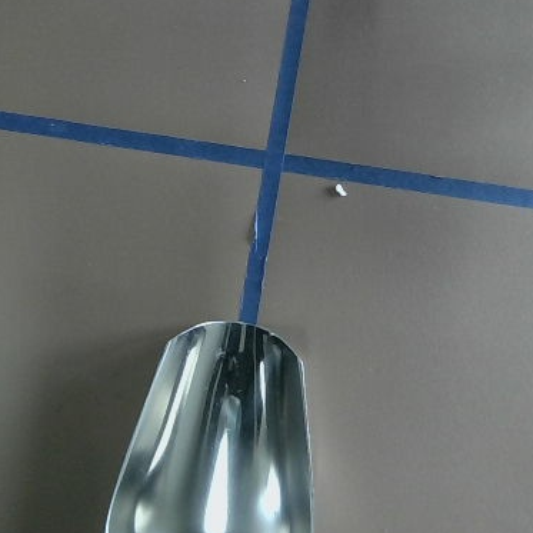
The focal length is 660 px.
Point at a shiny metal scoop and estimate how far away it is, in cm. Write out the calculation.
Pixel: (213, 499)
Endpoints: (127, 453), (309, 453)
Span in the image = 309 - 127 = 182 px
Physical span ≈ 9.0 cm
Depth = focal length × physical span / span in the image = 660 × 9.0 / 182 = 32.6 cm
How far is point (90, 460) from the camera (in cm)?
35.2
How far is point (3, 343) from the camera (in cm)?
35.7
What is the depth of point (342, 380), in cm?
35.2
